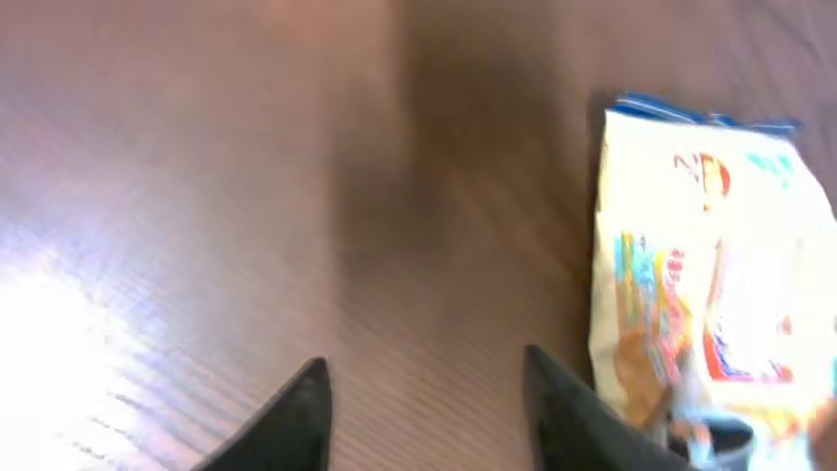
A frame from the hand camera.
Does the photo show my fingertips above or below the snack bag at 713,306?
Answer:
The fingertips appear below the snack bag at 713,306 in the photo.
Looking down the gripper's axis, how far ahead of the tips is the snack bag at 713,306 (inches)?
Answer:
4.0 in from the fingertips.
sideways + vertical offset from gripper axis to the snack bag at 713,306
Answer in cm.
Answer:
Move 14.5 cm to the right and 4.6 cm down.
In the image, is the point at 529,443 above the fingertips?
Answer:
No.
